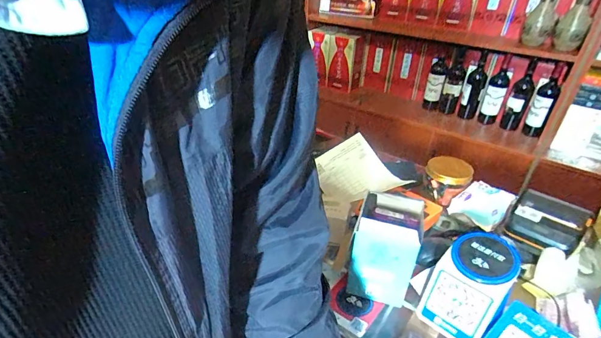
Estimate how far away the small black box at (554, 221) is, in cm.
64.3
